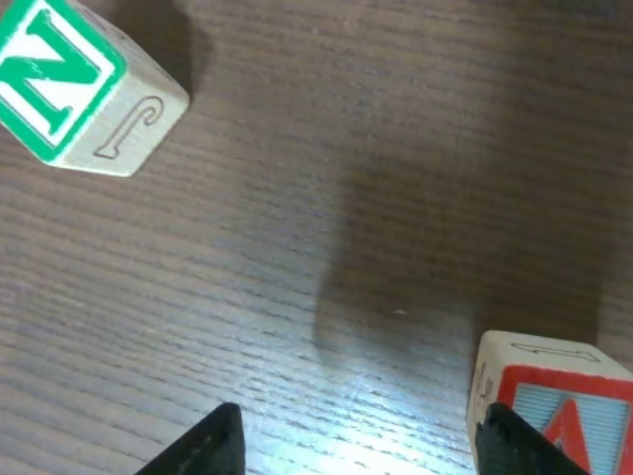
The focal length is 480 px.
<question>How do I get my jaws over to the block at 72,86? Need all three directions. (in cm)</question>
<answer>6.0 centimetres left, 6.2 centimetres up and 3.6 centimetres forward in the gripper frame.</answer>
